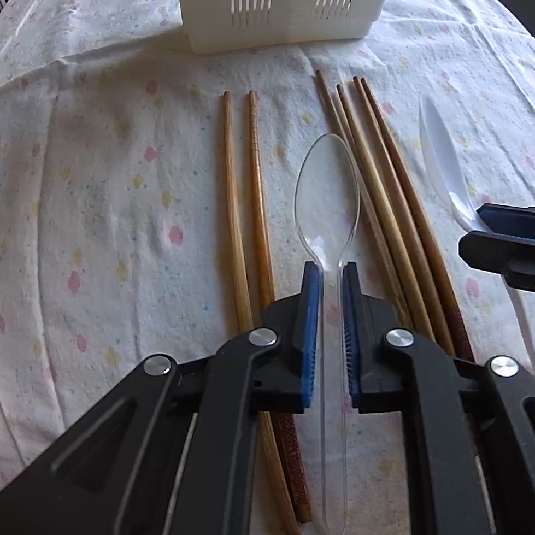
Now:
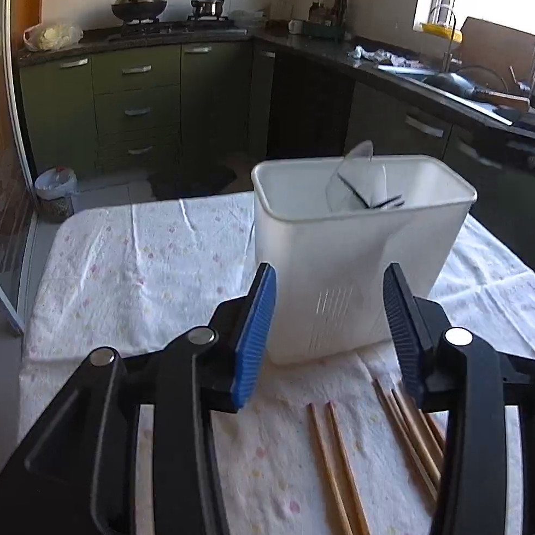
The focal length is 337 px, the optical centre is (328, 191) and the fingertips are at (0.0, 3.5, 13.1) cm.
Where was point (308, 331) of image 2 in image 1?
out of view
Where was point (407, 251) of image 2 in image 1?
out of view
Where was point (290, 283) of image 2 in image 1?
out of view
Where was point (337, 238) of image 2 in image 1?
out of view
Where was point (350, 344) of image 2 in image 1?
[290, 32]
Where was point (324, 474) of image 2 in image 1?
[224, 188]
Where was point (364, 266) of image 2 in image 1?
out of view
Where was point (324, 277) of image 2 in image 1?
out of view
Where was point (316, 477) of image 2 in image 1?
[213, 192]
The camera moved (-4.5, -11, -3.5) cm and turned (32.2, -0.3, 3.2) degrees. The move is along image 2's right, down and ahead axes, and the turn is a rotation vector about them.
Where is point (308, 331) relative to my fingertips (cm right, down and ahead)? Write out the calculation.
Match in image 1: out of view, so can't triangulate
Depth ≈ 22.9 cm
Right of the camera ≈ -1.4 cm
Down from the camera ≈ 10.2 cm
From the fingertips = (right, down, depth) − fingertips = (-1.4, 10.2, 22.9) − (0.0, 3.5, 13.1) = (-1.4, 6.7, 9.8) cm
Would the fingertips close on that exact spot? no
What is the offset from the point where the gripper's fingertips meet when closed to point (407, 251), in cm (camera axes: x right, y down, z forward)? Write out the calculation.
Match in image 1: out of view, so can't triangulate
Depth ≈ 21.2 cm
Right of the camera ≈ 5.1 cm
Down from the camera ≈ 3.9 cm
From the fingertips = (right, down, depth) − fingertips = (5.1, 3.9, 21.2) − (0.0, 3.5, 13.1) = (5.1, 0.4, 8.1) cm
Would the fingertips close on that exact spot? no
